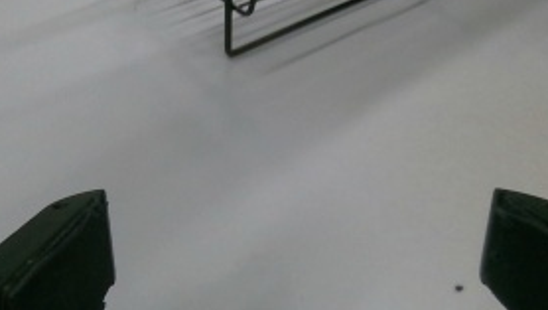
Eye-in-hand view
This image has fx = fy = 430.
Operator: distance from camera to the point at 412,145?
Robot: 23.7 centimetres
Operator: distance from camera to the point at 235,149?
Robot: 22.2 centimetres
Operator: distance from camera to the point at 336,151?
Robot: 22.8 centimetres
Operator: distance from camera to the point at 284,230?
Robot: 19.2 centimetres
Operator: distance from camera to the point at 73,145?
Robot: 21.2 centimetres
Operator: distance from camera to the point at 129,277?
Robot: 16.9 centimetres
